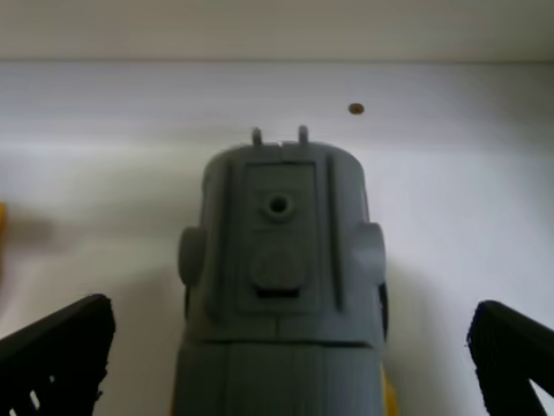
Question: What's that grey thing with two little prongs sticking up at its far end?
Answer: It looks like a grey plastic toy, with a small round hole in its top panel.

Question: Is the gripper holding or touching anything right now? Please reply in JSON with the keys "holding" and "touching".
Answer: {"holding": null, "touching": null}

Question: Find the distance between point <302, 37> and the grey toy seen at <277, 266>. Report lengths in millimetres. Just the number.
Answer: 156

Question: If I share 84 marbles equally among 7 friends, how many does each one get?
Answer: Each friend gets 12 marbles.

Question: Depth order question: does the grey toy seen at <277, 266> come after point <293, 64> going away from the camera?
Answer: nope

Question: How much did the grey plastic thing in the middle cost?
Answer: Can't tell from the photo.

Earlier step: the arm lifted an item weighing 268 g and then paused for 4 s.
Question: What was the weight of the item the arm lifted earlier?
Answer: 268 g

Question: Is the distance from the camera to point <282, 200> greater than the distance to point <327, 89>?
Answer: nope

